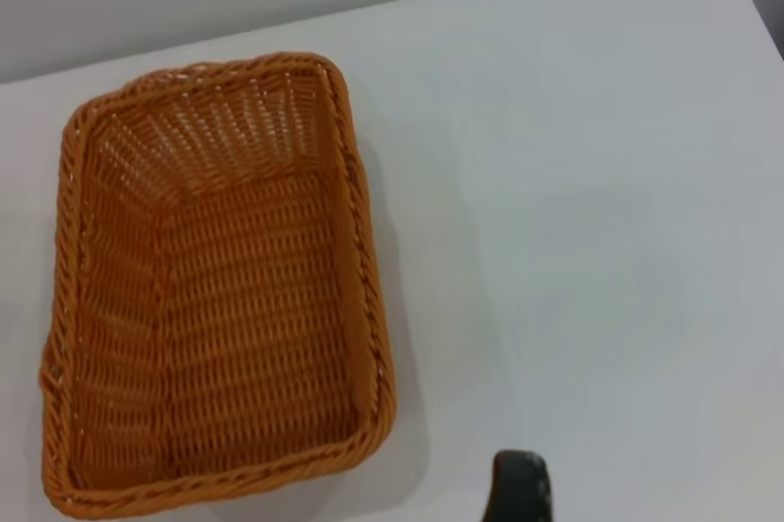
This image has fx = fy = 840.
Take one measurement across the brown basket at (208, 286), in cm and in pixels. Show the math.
Actual size: about 19.6 cm
Opposite edges: (52, 306), (374, 260)
Apparent size = sqrt((374 - 52)^2 + (306 - 260)^2) = 325 px
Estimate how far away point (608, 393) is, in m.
0.530
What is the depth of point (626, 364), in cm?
53.9
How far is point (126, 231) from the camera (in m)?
0.591
